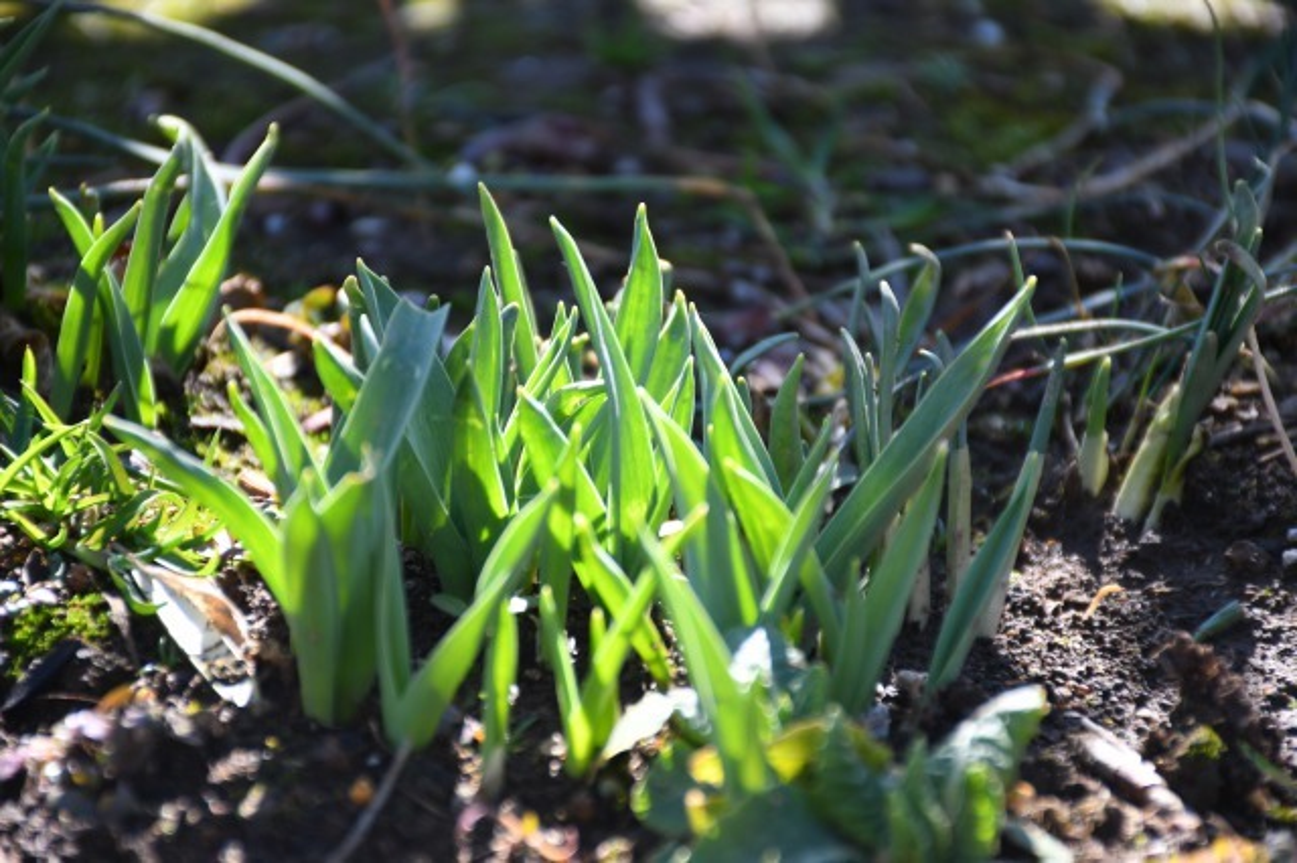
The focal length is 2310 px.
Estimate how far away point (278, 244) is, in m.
1.007
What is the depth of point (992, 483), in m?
0.836
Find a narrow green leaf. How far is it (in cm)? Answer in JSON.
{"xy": [621, 412], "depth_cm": 67.3}
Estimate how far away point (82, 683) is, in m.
0.680
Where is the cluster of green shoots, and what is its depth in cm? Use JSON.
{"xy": [617, 523], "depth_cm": 68.6}
